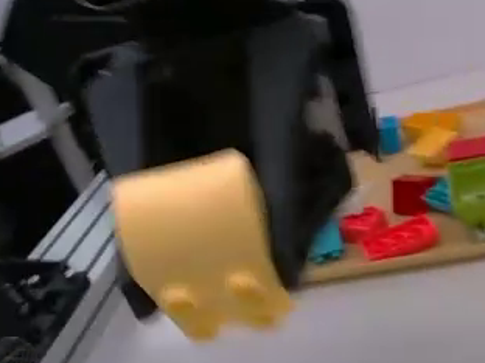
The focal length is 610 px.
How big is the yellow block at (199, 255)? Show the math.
Actual span ≈ 4.2 cm
Edge pixels: (174, 163), (219, 328)
Span in the image = √((219 − 174)² + (328 − 163)²) = 171 px
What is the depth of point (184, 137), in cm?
21.1
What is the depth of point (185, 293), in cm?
14.0
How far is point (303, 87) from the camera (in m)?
0.175
